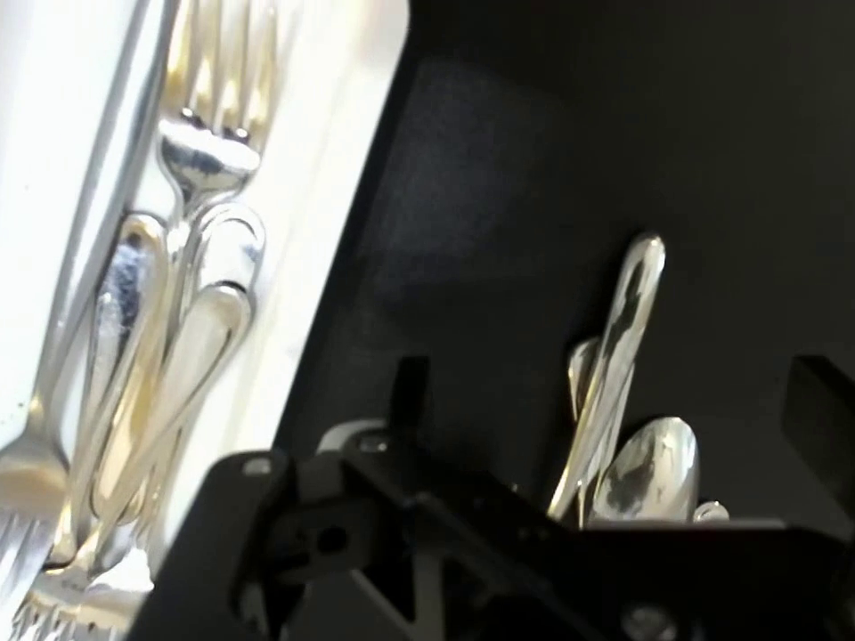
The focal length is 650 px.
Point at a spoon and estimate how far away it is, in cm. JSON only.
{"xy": [650, 471], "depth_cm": 23.4}
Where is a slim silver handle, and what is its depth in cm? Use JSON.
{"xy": [622, 356], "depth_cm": 22.3}
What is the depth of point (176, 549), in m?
0.090
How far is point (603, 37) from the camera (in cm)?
18.6
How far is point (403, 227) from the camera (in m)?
0.198
